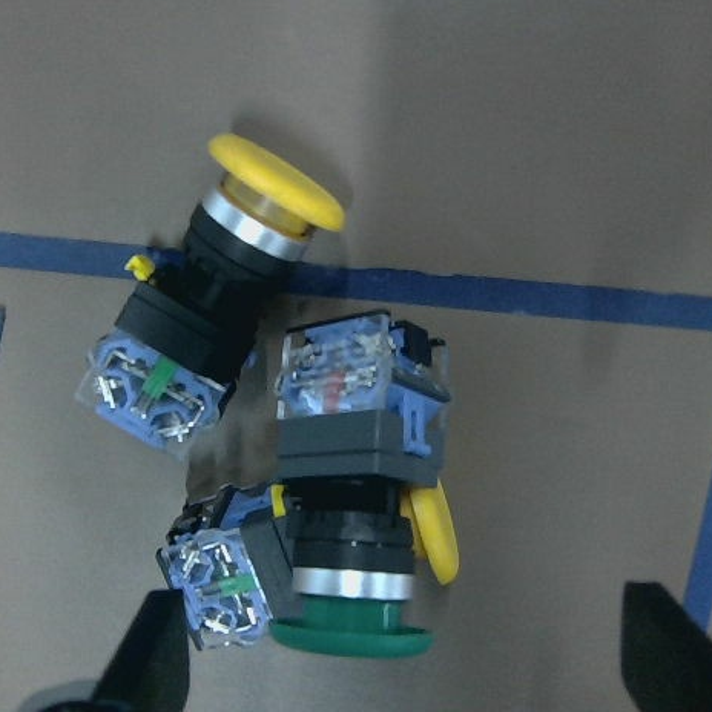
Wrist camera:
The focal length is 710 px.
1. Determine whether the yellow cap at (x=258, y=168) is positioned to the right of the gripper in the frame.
No
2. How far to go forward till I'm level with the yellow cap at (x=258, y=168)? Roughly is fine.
2 centimetres
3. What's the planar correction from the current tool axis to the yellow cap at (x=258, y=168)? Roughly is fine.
3 centimetres to the left / 10 centimetres up
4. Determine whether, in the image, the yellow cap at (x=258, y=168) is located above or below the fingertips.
Above
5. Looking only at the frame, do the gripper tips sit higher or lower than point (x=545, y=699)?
Higher
